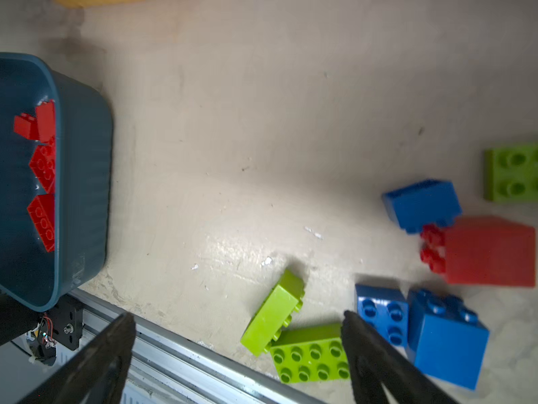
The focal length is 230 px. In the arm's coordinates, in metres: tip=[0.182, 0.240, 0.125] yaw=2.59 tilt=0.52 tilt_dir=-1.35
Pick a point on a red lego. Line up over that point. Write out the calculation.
Red lego: at (483, 251)
Going straight down, the gripper lands at: (289, 248)
Gap right in the picture ≈ 0.115 m
Gap up in the picture ≈ 0.020 m
Picture right, in the arm's axes = (cos(yaw), sin(yaw)) = (cos(2.59), sin(2.59)) = (-0.852, 0.524)
Picture up, in the arm's axes = (-sin(yaw), cos(yaw)) = (-0.524, -0.852)
Move = gap right * picture right + gap up * picture up = 0.115 * (-0.852, 0.524) + 0.020 * (-0.524, -0.852) = (-0.108, 0.043) m
New position = tip + move = (0.182, 0.240) + (-0.108, 0.043) = (0.074, 0.283) m
Distance to move = sqrt((-0.108)^2 + 0.043^2) = 0.116 m
Lined up before the move (within 0.02 m)? 0.116 >= 0.02, so no
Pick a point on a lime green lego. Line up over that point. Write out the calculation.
Lime green lego: at (283, 300)
Going straight down, the gripper lands at: (289, 248)
Gap right in the picture ≈ 0.001 m
Gap up in the picture ≈ -0.032 m
Picture right, in the arm's axes = (cos(yaw), sin(yaw)) = (cos(2.59), sin(2.59)) = (-0.852, 0.524)
Picture up, in the arm's axes = (-sin(yaw), cos(yaw)) = (-0.524, -0.852)
Move = gap right * picture right + gap up * picture up = 0.001 * (-0.852, 0.524) + (-0.032) * (-0.524, -0.852) = (0.016, 0.028) m
New position = tip + move = (0.182, 0.240) + (0.016, 0.028) = (0.198, 0.268) m
Distance to move = sqrt(0.016^2 + 0.028^2) = 0.032 m
Lined up before the move (within 0.02 m)? 0.032 >= 0.02, so no
